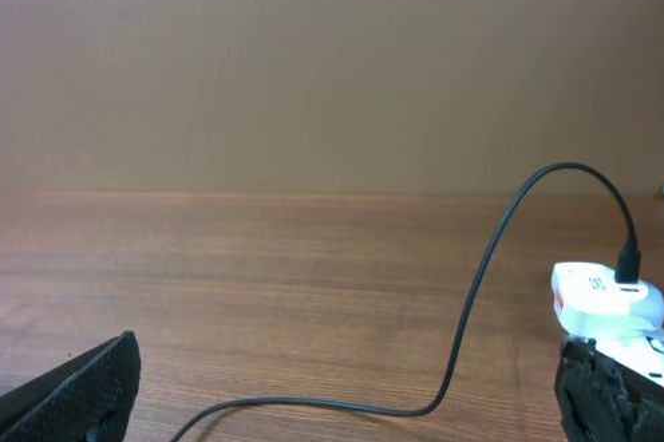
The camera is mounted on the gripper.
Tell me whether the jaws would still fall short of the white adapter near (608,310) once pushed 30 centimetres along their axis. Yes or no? no
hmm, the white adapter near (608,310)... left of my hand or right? right
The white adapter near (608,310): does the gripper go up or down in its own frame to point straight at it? down
